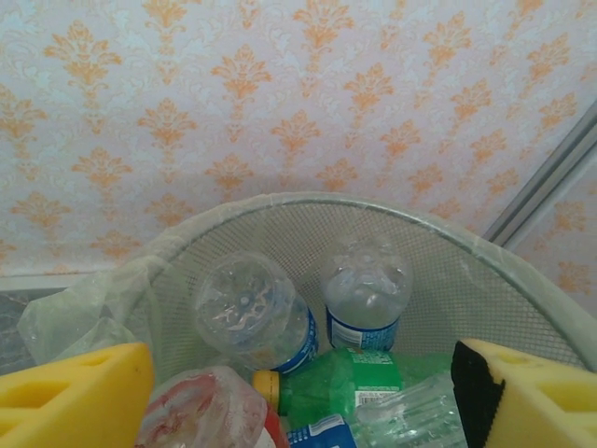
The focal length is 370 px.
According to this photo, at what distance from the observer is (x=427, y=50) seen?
393 millimetres

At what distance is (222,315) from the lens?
0.22 metres

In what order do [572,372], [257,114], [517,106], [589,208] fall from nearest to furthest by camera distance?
[572,372] → [257,114] → [517,106] → [589,208]

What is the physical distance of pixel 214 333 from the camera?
0.717ft

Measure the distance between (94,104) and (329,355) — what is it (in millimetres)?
319

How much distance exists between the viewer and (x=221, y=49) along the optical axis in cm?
34.6

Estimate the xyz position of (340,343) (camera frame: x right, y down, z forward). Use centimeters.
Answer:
(3.6, 8.9, 27.7)

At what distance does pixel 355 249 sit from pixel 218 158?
239mm

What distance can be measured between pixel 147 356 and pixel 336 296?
167 mm

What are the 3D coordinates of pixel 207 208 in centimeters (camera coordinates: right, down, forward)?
(-11.3, -2.1, 48.1)

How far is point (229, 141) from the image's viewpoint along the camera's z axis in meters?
0.42

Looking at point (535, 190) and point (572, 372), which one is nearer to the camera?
point (572, 372)

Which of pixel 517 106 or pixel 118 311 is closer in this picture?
pixel 118 311

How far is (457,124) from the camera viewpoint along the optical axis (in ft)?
1.56

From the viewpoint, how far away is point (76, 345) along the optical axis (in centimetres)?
14.7

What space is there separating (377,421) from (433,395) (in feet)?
0.10

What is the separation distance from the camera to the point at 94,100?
35.2 cm
